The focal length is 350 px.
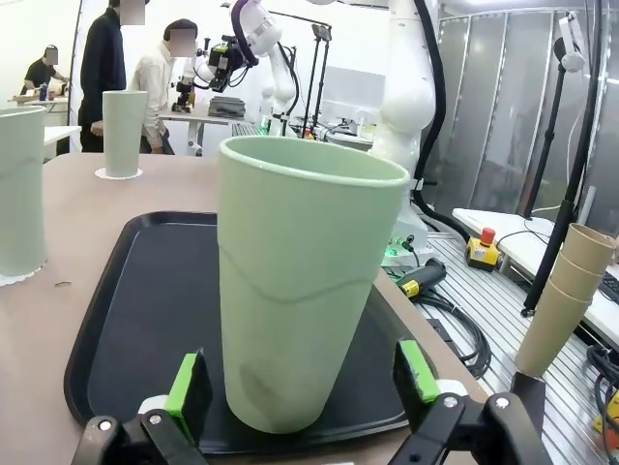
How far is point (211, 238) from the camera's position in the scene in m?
0.437

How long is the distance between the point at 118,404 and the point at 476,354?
51.1cm

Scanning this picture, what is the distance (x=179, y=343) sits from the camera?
249mm

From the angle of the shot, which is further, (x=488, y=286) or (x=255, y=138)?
(x=488, y=286)

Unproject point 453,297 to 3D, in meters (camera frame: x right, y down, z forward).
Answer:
(0.304, 0.117, 0.662)

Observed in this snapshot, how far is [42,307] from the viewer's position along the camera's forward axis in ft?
0.821

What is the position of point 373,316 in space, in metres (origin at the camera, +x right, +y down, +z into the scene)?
(0.068, 0.073, 0.327)

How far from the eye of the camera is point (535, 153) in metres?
2.208

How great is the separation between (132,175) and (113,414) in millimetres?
580

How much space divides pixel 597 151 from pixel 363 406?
256.7 cm

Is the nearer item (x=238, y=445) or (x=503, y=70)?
(x=238, y=445)

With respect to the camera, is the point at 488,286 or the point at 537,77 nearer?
the point at 488,286

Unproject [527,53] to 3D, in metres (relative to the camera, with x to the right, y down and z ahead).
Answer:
(1.820, -1.510, 2.147)

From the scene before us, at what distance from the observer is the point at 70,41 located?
237.4 cm

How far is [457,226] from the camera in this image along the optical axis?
906 mm

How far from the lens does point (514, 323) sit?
61.9 centimetres

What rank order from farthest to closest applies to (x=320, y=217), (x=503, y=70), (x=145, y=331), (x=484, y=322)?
(x=503, y=70) > (x=484, y=322) > (x=145, y=331) > (x=320, y=217)

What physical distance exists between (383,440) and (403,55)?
0.626 meters

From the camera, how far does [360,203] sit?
12.4cm

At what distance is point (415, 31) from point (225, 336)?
2.128 ft

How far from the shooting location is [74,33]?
2214 mm

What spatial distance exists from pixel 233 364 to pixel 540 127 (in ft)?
9.296

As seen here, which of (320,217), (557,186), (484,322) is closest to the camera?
(320,217)
